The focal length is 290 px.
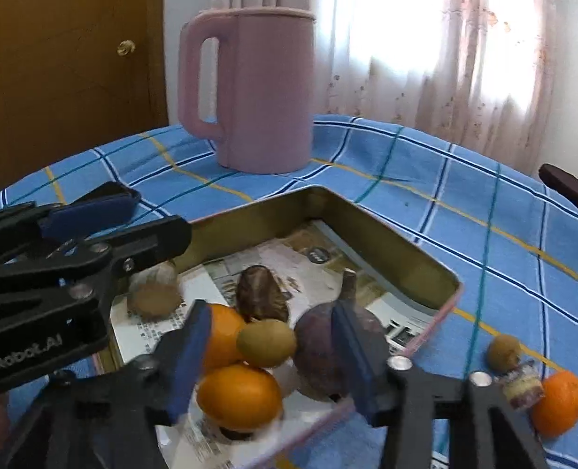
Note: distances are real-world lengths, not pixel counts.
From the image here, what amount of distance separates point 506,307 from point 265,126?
12.92 inches

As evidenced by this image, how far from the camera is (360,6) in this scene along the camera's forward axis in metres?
0.785

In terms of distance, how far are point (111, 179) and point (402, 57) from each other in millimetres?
1168

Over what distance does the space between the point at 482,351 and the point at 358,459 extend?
0.391ft

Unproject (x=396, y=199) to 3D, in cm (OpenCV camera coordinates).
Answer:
(12.9, -4.2, 32.8)

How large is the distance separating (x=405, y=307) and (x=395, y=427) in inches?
5.97

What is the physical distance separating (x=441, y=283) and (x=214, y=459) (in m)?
0.169

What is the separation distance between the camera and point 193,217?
10.53 inches

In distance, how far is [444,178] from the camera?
330 millimetres

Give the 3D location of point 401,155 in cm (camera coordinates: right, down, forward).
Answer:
(15.4, -10.7, 36.2)

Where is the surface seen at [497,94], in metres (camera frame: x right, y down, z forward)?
(1.259, -0.816, 1.229)

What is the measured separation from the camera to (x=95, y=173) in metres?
0.309

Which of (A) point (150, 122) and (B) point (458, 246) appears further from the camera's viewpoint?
(A) point (150, 122)

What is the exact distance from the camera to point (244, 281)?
0.164m

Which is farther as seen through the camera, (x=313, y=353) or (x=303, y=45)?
(x=303, y=45)

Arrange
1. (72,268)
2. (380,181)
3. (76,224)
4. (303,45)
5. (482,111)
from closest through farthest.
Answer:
(72,268)
(76,224)
(303,45)
(380,181)
(482,111)

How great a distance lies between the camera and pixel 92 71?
678 millimetres

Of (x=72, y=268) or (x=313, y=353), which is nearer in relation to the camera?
(x=72, y=268)

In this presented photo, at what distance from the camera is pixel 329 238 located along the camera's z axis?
25.0cm

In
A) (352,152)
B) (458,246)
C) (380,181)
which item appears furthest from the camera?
(352,152)

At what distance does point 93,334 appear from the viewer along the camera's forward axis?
60 mm

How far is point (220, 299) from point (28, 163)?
103.9cm

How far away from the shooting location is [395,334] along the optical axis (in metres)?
0.175
